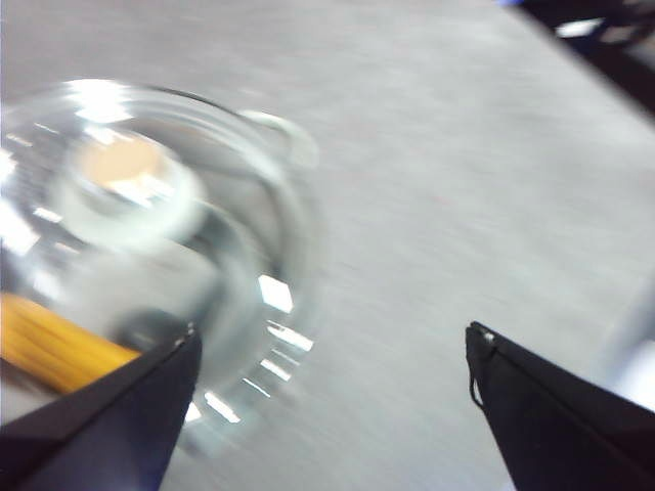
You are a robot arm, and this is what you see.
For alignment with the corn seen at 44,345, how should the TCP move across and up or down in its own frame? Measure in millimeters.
Go 177mm left and 84mm down.
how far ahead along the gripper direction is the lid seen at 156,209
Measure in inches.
Still 5.2in.
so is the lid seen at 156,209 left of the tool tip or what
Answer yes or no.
Yes
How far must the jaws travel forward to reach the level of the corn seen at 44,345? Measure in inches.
5.1in from the fingertips.
